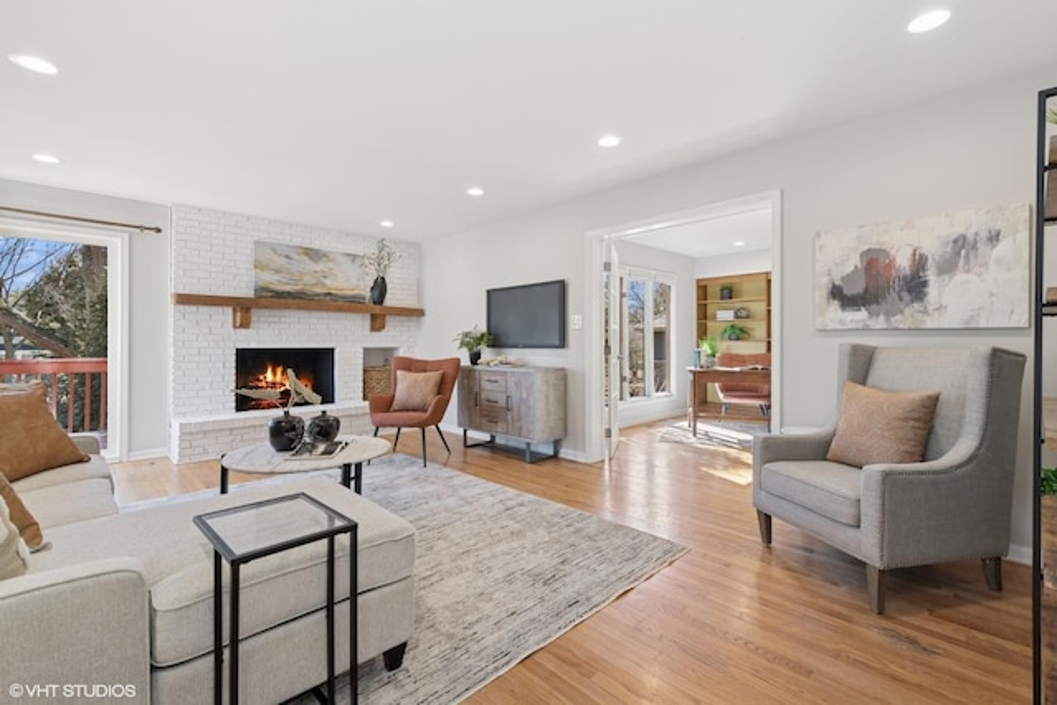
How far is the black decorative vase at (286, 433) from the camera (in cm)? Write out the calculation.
Opposite edges: (287, 409), (287, 452)
Actual span ≈ 24.2 cm
Span in the image = 452 - 409 = 43 px
Focal length ≈ 480 px
Distance from the camera = focal length · actual span / span in the image = 480 · 24.2 / 43 = 270.1 cm
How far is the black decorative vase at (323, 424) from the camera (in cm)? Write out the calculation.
Opposite edges: (306, 427), (341, 427)
Actual span ≈ 20.6 cm
Span in the image = 341 - 306 = 35 px
Distance from the camera = focal length · actual span / span in the image = 480 · 20.6 / 35 = 282.5 cm
